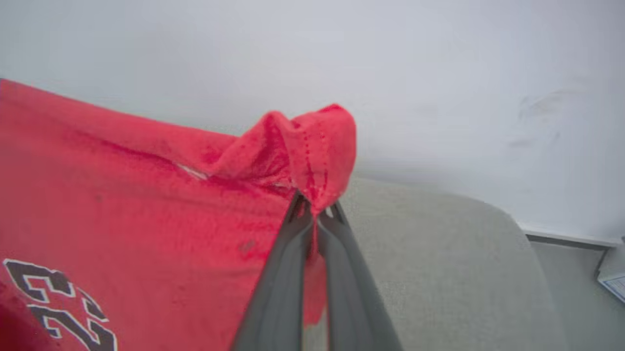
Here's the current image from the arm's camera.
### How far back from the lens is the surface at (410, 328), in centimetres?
25.1 cm

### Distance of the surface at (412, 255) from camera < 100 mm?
no

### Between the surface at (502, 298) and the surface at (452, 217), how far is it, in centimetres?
11.0 cm

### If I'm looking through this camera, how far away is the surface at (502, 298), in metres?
0.274 m

